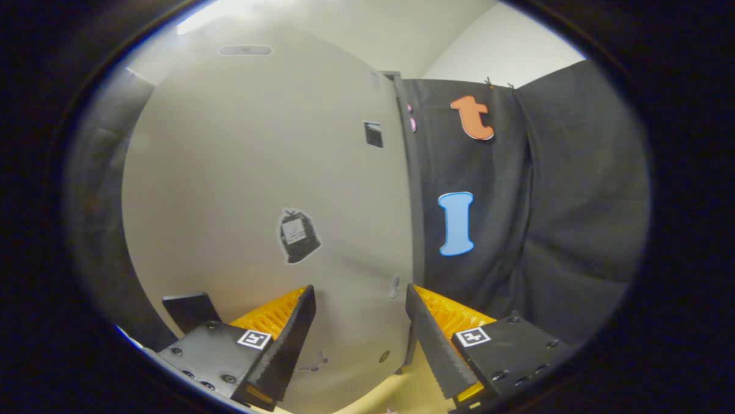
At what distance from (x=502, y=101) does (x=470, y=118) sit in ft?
0.837

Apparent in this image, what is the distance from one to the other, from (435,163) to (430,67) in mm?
1493

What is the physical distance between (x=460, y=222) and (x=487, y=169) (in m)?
0.293

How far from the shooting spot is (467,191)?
0.759 m

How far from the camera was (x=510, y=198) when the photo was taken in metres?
0.707

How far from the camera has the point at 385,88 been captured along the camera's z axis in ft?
0.954

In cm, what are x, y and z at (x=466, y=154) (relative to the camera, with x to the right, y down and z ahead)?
(42.0, -25.7, 74.4)

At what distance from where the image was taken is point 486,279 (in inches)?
30.33

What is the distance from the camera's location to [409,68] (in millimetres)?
1380

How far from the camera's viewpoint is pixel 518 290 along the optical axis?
29.11 inches

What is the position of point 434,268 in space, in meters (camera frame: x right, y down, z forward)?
(0.300, 0.313, 0.813)

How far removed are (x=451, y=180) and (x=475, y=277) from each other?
0.523 meters

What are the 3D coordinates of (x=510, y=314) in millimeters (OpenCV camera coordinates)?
(833, 705, 757)

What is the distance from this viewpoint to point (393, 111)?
30.1cm

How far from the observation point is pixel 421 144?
77.6cm

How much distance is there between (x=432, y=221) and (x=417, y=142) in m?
0.384

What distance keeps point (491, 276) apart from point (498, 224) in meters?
0.297

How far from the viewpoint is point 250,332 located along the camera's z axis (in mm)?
62
